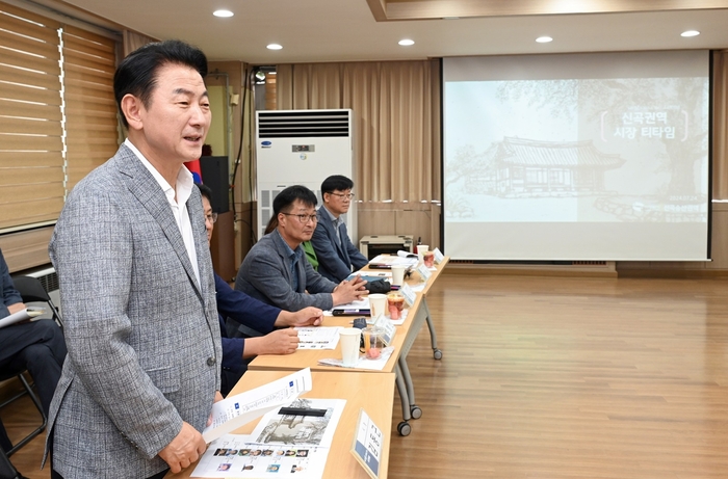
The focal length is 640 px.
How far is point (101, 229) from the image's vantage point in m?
1.17

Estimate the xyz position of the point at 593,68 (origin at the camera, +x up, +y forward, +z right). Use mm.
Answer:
(1970, 7402, 2633)

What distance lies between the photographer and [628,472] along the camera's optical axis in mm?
2861

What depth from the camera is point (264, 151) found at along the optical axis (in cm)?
737

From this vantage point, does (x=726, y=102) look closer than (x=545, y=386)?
No

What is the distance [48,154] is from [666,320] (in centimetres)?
524

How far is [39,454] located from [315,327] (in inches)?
62.5

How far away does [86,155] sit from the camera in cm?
539

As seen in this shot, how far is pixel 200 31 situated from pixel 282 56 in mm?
1465

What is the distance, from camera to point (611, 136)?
24.5ft

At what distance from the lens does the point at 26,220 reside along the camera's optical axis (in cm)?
461

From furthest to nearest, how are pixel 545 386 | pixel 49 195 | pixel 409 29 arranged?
pixel 409 29, pixel 49 195, pixel 545 386

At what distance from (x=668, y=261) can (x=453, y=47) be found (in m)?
3.61

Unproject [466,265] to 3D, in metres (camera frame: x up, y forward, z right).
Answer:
(-0.32, 7.88, 1.25)

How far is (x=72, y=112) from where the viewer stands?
17.0 feet

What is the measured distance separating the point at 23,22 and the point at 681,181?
22.2 feet

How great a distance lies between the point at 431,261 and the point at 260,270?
1.64 metres

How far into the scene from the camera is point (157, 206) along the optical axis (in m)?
1.28

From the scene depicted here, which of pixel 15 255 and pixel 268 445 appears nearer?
pixel 268 445

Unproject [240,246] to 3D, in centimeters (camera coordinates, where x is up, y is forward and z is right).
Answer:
(-9, 778, -149)

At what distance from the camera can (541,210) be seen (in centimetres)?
764

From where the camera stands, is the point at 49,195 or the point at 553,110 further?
the point at 553,110

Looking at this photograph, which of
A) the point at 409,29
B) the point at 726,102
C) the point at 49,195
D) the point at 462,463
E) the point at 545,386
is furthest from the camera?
the point at 726,102
